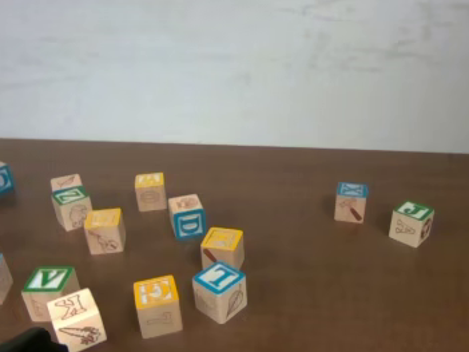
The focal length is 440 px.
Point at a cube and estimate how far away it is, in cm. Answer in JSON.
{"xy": [155, 291], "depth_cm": 31.9}
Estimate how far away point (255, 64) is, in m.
0.588
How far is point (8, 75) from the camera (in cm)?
62.9
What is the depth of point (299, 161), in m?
0.590
